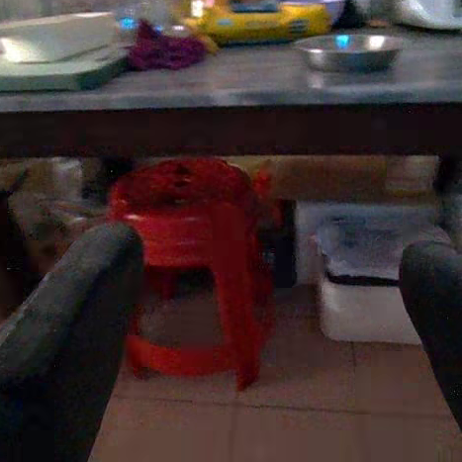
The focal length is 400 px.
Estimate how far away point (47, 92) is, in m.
0.53
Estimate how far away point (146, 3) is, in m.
0.98
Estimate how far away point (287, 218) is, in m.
1.16
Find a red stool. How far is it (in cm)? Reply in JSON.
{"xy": [192, 209], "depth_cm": 75.2}
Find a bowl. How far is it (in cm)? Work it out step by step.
Pixel: (316, 51)
Opposite edges: (302, 52), (398, 52)
Apparent size = 398 - 302 = 96 px
Real size ≈ 12.5 cm
Depth = focal length * real size / apparent size = 400 * 12.5 / 96 = 52.1 cm
